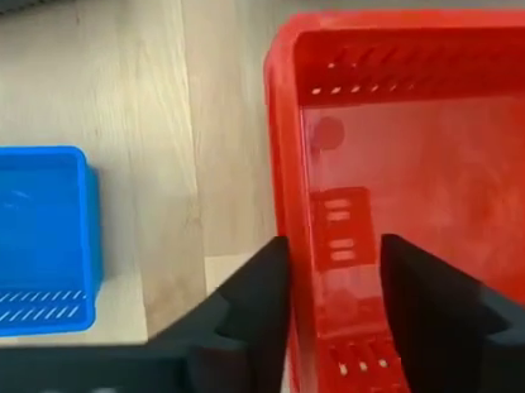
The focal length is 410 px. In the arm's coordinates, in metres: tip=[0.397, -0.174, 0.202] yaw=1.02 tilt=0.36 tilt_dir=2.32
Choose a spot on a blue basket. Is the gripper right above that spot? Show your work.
Blue basket: at (0, 262)
Going straight down, the gripper lands at: (286, 214)
Offset right in the picture ≈ -0.209 m
Offset up in the picture ≈ -0.034 m
Picture right, in the arm's axes = (cos(yaw), sin(yaw)) = (cos(1.02), sin(1.02)) = (0.523, 0.852)
Picture up, in the arm's axes = (-sin(yaw), cos(yaw)) = (-0.852, 0.523)
Move = offset right · picture right + offset up · picture up = -0.209 · (0.523, 0.852) + (-0.034) · (-0.852, 0.523) = (-0.080, -0.196) m
Goal = tip + move = (0.397, -0.174) + (-0.080, -0.196) = (0.317, -0.370) m
Distance to move = √((-0.080)² + (-0.196)²) = 0.212 m
Lined up (within 0.02 m)? 0.212 ≥ 0.02, so no
